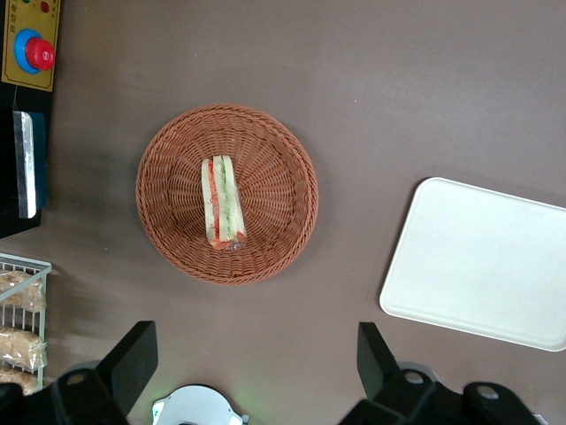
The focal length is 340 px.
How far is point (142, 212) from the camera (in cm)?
55.9
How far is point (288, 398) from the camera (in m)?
0.710
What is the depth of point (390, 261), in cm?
62.3
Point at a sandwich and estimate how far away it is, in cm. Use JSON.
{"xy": [223, 210], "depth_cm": 50.6}
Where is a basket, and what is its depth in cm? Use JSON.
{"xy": [274, 170], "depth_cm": 57.3}
